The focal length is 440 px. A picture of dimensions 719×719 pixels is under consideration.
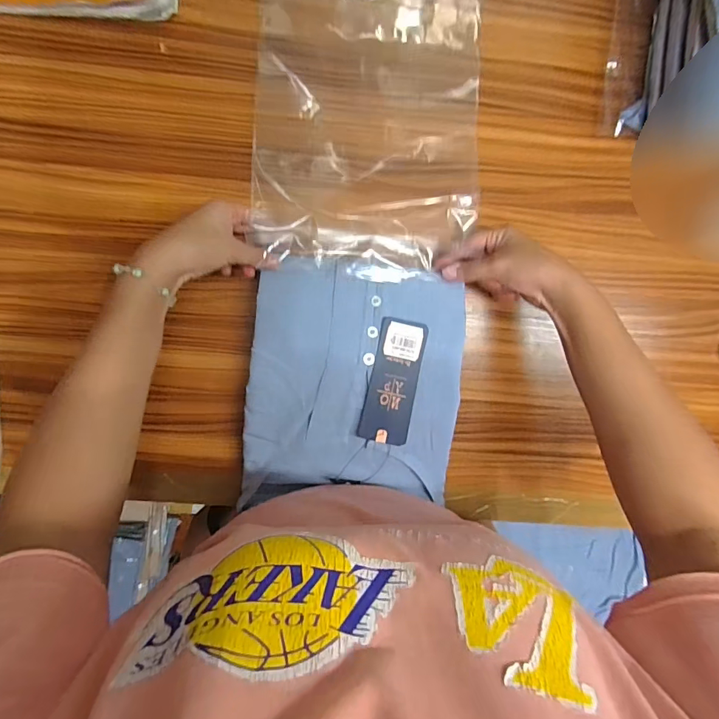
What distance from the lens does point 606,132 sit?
460 millimetres

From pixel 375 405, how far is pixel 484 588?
222mm

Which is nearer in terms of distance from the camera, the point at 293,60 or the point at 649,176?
the point at 293,60

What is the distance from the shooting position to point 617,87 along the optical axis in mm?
449

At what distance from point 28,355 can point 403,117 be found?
1.522ft

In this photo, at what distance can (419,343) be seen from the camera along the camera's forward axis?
1.410 feet

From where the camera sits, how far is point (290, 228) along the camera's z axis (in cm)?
40.9

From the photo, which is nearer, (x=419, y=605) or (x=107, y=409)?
(x=419, y=605)

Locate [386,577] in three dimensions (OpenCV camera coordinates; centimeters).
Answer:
(1.3, 11.1, 23.2)

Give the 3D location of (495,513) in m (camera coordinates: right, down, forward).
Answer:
(0.150, 0.170, 0.502)

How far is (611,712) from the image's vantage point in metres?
0.191

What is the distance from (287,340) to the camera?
1.372 ft

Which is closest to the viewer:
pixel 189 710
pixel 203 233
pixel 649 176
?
pixel 189 710

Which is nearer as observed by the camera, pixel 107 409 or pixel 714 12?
pixel 107 409

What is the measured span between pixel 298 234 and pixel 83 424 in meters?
0.240

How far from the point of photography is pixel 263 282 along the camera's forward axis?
0.419 meters

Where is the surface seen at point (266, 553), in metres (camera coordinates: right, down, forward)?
(-0.047, 0.096, 0.223)

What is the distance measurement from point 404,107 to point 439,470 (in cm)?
37.4

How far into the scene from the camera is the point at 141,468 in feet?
1.453

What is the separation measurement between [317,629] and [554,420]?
38.5cm

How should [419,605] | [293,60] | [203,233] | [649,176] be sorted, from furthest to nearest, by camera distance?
[649,176], [293,60], [203,233], [419,605]

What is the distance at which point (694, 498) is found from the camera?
12.36 inches

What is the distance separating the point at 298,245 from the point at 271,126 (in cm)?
12.1
